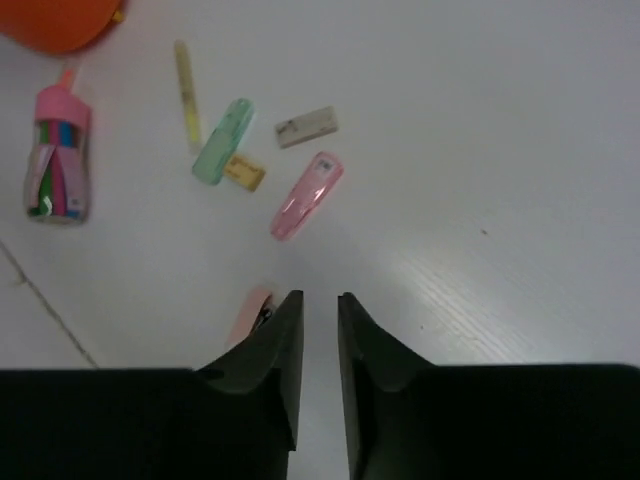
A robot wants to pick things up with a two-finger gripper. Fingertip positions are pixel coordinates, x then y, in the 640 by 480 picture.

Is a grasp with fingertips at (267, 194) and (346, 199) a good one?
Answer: No

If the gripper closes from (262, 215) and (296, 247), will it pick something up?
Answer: No

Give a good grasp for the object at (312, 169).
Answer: [[287, 181], [327, 210]]

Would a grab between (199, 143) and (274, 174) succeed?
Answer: Yes

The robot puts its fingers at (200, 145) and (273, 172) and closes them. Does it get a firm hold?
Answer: Yes

